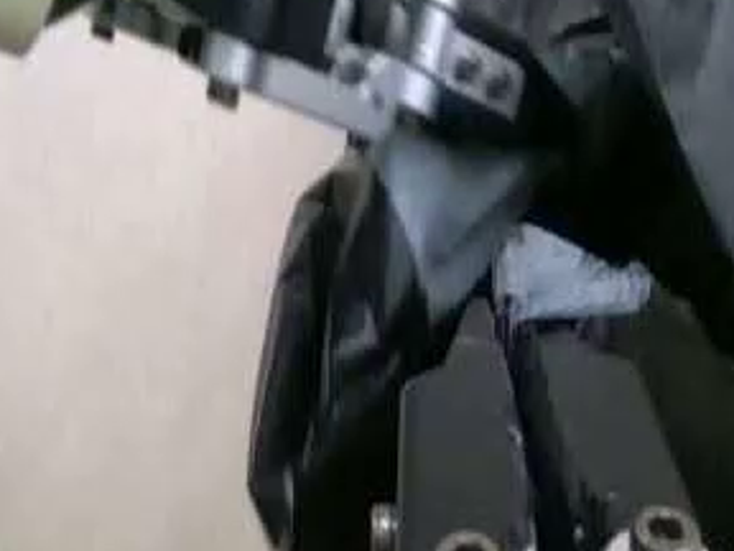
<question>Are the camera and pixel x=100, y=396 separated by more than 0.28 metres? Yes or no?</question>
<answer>Yes</answer>
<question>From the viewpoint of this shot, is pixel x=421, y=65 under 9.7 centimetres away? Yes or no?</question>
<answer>No</answer>
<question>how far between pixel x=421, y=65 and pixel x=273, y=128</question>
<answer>The direct distance between pixel x=421, y=65 and pixel x=273, y=128 works out to 36.1 centimetres.</answer>
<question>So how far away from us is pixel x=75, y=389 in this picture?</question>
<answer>Pixel x=75, y=389 lies at roughly 61.1 centimetres from the camera.</answer>
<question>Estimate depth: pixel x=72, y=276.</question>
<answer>Relative to the camera, pixel x=72, y=276 sits at a depth of 59.9 centimetres.</answer>
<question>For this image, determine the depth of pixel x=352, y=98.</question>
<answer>From the viewpoint of this photo, pixel x=352, y=98 is 16.3 centimetres away.</answer>
